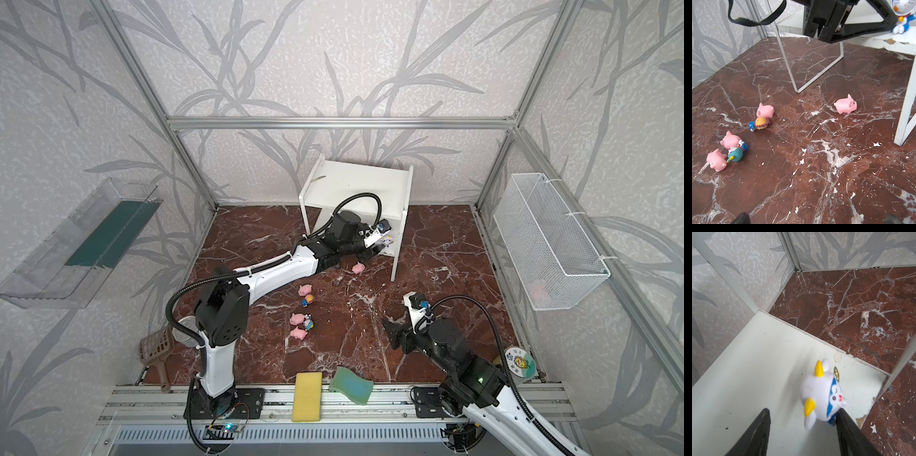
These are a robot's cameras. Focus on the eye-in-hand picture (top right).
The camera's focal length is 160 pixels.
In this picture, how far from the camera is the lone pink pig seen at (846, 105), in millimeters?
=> About 339 millimetres from the camera.
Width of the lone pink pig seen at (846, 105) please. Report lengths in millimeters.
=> Somewhere near 43 millimetres.
